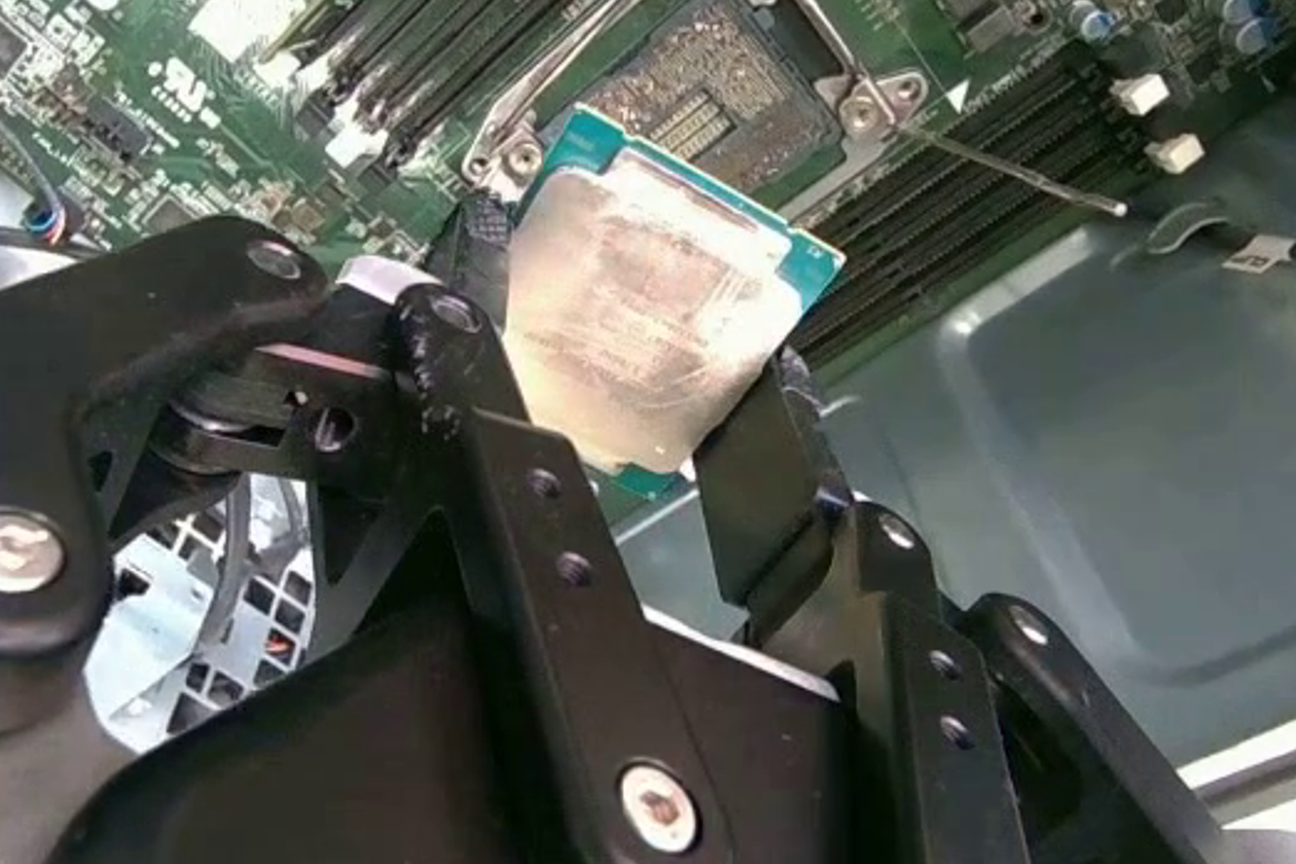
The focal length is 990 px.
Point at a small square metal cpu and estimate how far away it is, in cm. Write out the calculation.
Pixel: (676, 294)
Opposite edges: (512, 238), (754, 380)
Span in pixels = sqrt((754 - 512)^2 + (380 - 238)^2) = 281 px
Actual span ≈ 4.2 cm
Distance from the camera = focal length * actual span / span in pixels = 990 * 4.2 / 281 = 14.8 cm
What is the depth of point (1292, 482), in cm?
18.6
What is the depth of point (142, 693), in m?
0.257
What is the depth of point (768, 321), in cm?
14.2
